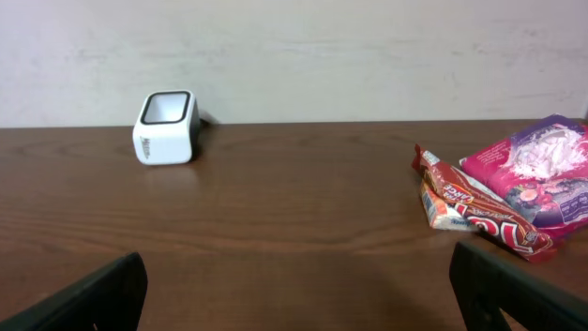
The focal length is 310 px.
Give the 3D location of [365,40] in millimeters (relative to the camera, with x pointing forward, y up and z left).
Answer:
(521, 214, -123)

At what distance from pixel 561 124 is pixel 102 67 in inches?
27.98

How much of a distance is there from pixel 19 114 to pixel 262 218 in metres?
0.60

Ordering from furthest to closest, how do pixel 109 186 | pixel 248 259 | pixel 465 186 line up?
pixel 109 186, pixel 465 186, pixel 248 259

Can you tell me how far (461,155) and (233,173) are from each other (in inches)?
14.35

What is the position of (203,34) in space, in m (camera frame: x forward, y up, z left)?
(0.522, 0.227, 0.157)

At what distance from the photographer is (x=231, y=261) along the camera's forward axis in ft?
1.04

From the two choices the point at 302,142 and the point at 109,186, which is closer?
the point at 109,186

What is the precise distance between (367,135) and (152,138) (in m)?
0.36

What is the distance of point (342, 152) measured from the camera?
510 millimetres

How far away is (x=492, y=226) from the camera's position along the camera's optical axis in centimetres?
30.6

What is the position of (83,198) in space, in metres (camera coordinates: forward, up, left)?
(0.418, -0.046, 0.293)

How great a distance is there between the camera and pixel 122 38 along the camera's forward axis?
0.53 m

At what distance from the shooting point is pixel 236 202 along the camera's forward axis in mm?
402

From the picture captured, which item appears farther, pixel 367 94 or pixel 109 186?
pixel 367 94

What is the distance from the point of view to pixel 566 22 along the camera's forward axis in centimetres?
51.3

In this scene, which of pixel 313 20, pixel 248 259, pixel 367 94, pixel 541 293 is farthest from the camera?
pixel 367 94

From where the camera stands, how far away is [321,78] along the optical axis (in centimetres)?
55.7

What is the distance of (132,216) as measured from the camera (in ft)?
1.26

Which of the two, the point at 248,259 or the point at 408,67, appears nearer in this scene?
the point at 248,259

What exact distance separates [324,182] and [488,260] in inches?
14.05

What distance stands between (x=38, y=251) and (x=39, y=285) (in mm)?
57

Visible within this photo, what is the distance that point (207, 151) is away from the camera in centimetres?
52.8
